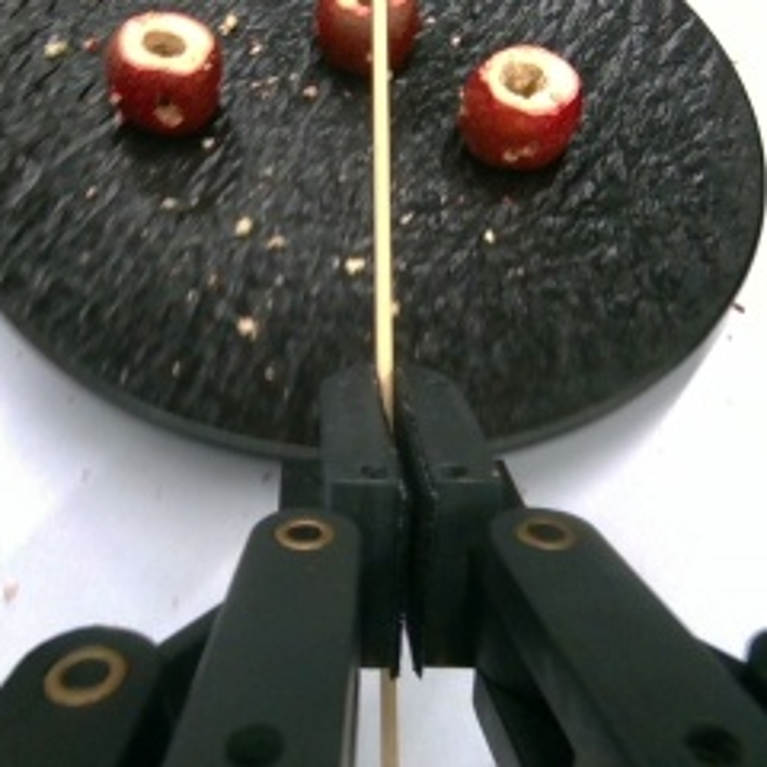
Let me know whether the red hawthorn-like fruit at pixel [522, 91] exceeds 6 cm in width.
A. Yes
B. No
B
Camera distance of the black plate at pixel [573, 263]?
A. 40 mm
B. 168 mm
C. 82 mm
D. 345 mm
B
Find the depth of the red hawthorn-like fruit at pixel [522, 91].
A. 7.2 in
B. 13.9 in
A
